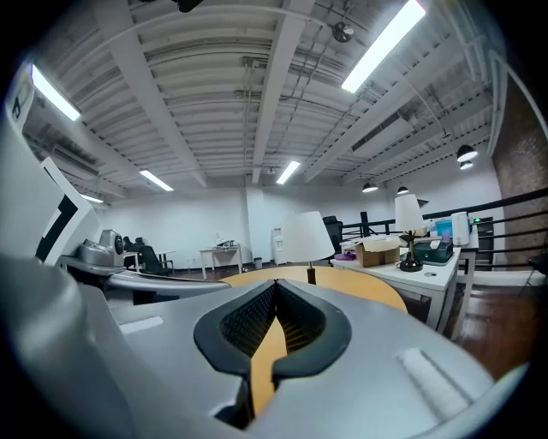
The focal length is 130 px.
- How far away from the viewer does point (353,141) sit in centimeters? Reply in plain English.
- I'd estimate 230 cm.
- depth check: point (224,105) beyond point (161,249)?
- no
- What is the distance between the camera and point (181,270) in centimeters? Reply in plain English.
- Roughly 336 cm.
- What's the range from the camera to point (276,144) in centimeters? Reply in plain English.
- Its depth is about 279 cm.
